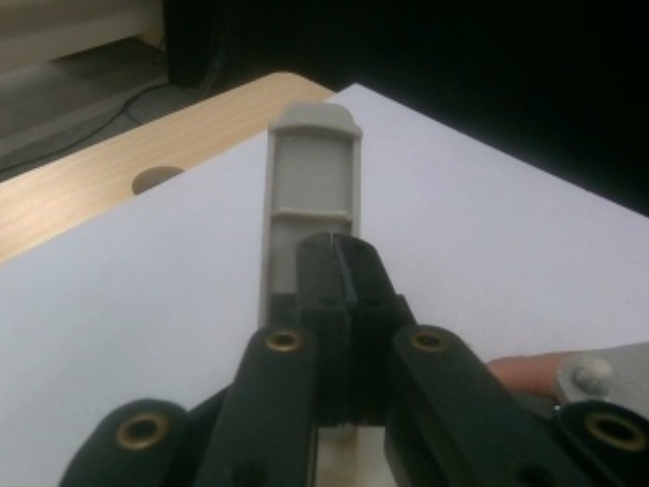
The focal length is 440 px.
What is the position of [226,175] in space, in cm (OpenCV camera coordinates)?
(-7.9, -5.5, 34.9)

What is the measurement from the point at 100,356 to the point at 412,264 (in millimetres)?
206

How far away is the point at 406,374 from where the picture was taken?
0.226 feet

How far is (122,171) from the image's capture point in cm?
36.7

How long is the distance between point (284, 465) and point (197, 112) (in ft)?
1.47

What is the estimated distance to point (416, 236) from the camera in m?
0.34

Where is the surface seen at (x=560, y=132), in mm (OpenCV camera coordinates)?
(341, -161, 666)

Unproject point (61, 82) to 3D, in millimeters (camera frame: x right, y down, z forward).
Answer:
(-996, -612, 1582)

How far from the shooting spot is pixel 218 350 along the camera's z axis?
24.2 centimetres

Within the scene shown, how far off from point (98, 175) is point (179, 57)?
1243 mm

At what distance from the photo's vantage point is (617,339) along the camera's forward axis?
11.69 inches

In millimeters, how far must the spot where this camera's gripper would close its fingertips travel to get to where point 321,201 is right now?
44

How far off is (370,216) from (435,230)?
5.0 centimetres

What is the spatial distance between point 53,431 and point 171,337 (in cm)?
7.1

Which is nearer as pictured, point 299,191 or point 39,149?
point 299,191

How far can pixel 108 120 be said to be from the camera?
1.47 metres

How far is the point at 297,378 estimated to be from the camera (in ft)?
0.21

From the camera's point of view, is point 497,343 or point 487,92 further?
point 487,92

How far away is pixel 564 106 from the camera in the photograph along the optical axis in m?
0.65

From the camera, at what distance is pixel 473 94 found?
73.1 cm

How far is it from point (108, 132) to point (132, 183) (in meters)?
1.25

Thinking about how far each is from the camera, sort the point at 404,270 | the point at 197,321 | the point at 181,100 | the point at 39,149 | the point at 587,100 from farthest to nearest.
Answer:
1. the point at 181,100
2. the point at 39,149
3. the point at 587,100
4. the point at 404,270
5. the point at 197,321

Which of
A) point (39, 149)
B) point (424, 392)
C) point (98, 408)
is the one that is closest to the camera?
point (424, 392)

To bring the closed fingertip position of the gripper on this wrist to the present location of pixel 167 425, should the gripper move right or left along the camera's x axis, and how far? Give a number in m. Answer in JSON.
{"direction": "left", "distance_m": 0.021}

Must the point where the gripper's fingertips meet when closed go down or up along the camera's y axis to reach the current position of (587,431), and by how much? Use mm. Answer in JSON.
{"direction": "down", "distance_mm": 17}

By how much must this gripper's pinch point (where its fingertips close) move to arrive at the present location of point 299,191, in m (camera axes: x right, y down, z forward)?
(-0.009, -0.025, 0.037)

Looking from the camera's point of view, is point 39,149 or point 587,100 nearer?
point 587,100
